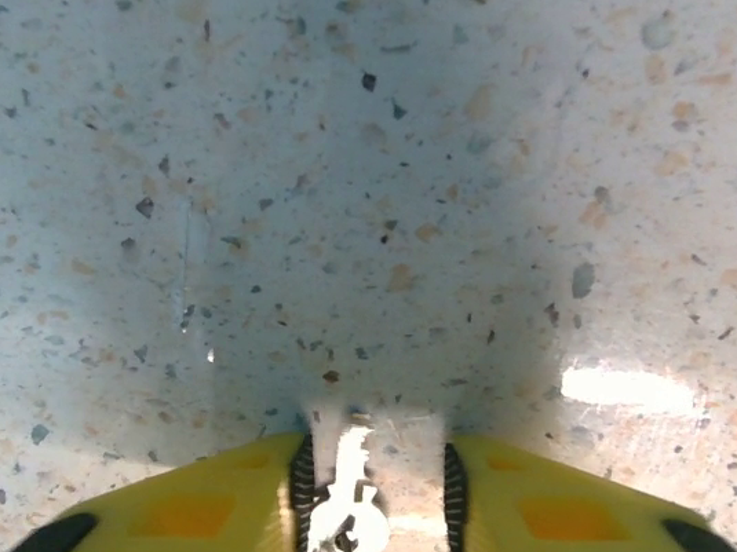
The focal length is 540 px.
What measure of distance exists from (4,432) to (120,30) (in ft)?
0.241

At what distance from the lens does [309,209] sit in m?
0.076

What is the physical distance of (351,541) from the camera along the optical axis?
0.101 m

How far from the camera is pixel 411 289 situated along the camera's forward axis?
80 mm

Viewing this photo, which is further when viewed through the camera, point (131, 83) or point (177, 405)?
point (177, 405)

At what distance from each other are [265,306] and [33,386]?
0.145 feet

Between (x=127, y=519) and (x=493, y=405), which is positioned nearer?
(x=127, y=519)

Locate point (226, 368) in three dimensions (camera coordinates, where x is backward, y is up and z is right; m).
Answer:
(-0.087, -0.015, -0.023)

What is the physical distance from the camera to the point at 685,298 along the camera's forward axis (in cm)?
7.8

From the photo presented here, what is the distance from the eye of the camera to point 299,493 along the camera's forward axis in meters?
0.082

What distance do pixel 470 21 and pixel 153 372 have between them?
0.071 m

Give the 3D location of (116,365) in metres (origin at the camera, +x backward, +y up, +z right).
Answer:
(-0.088, -0.015, -0.042)

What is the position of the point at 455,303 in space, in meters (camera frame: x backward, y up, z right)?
(-0.081, -0.004, 0.013)

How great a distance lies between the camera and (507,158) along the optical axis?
72 mm

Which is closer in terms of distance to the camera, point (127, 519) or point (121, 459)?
point (127, 519)

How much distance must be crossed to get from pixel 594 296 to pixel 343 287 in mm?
37

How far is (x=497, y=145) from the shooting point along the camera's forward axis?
2.80 inches

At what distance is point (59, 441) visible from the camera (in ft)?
0.313

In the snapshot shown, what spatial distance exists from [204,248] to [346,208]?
0.022m

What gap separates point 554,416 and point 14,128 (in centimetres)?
9.2

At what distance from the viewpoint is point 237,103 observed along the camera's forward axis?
0.233 feet
